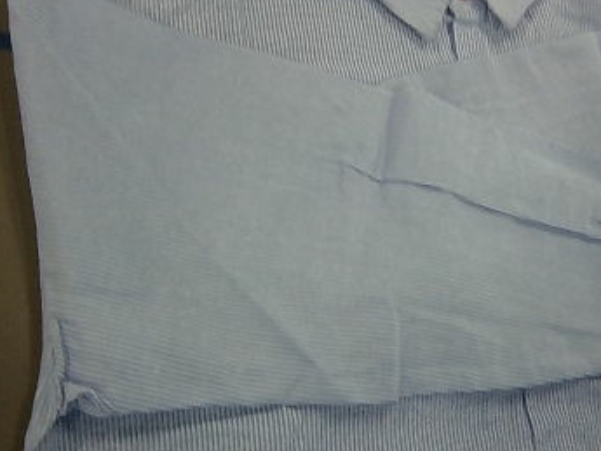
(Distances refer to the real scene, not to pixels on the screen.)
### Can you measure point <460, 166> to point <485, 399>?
135 mm

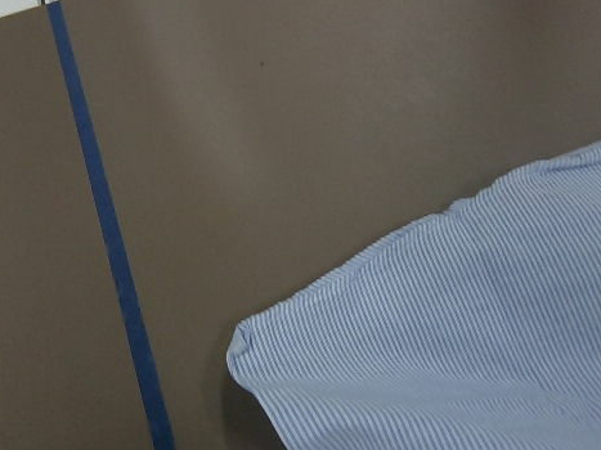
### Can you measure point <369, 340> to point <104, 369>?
136 mm

